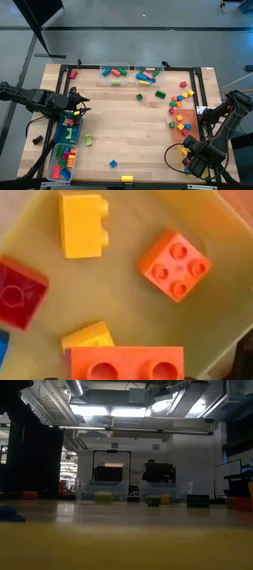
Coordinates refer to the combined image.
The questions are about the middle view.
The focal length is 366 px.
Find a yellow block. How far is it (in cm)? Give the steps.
Location: (83, 224)
Opposite edges: (83, 192), (83, 258)
Size in the image = 258 - 192 = 66 px
Real size ≈ 3.3 cm
Distance = focal length × real size / size in the image = 366 × 3.3 / 66 = 18.3 cm
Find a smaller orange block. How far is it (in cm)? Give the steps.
Location: (175, 264)
Opposite edges: (152, 246), (195, 285)
Size in the image = √((195 - 152)² + (285 - 246)²) = 58 px
Real size ≈ 3.4 cm
Distance = focal length × real size / size in the image = 366 × 3.4 / 58 = 21.5 cm
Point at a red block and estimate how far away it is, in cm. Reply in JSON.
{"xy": [13, 292], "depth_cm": 21.1}
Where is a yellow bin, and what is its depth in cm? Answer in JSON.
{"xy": [243, 259], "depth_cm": 20.7}
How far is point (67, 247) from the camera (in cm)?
19.1
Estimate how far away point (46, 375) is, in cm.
25.8
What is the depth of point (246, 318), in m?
0.195
